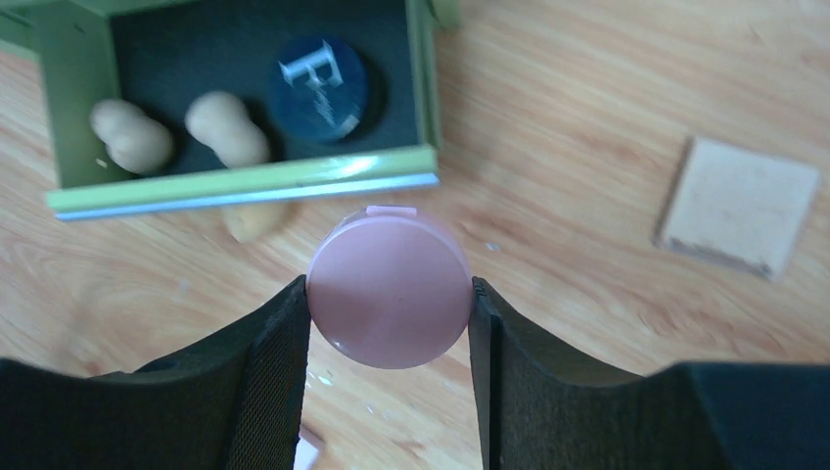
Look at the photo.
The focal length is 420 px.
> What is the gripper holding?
The gripper is holding a smooth, round pink object between its two dark fingers.
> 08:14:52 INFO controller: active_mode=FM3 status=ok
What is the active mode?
FM3
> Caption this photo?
A gripper holds a round pink object over a wood-grain surface beside an open green box.
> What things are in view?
In view are a round pink object, dark gripper fingers, a green open box with a navy round item and pale lumpy items inside, a tan lumpy item, a pale square and a wood-grain surface.
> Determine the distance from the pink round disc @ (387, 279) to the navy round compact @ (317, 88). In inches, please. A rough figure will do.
around 7 in
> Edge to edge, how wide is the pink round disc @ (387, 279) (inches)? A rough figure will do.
around 2 in
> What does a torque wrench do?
It tightens a bolt or nut to a set torque.
